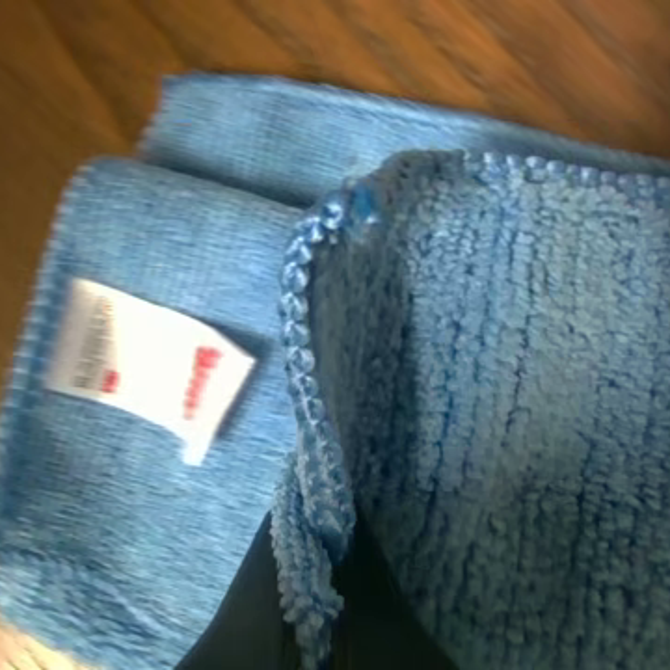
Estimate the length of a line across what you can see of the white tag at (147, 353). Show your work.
Real span: about 2.3 cm
Opposite edges: (118, 409), (172, 309)
Apparent span = sqrt((172 - 118)^2 + (409 - 309)^2) = 114 px
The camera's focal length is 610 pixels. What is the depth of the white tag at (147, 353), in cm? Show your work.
Distance = focal length * real span / apparent span = 610 * 2.3 / 114 = 12.3 cm
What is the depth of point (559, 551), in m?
0.114
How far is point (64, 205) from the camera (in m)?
0.127
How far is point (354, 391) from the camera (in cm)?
11.4
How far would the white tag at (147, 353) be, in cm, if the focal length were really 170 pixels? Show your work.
Distance = focal length * real span / apparent span = 170 * 2.3 / 114 = 3.4 cm
